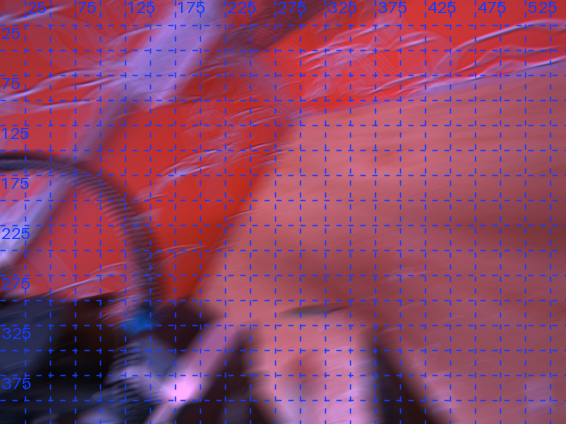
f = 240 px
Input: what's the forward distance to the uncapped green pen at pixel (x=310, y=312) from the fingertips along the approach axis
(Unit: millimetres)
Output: 244 millimetres from the fingertips.
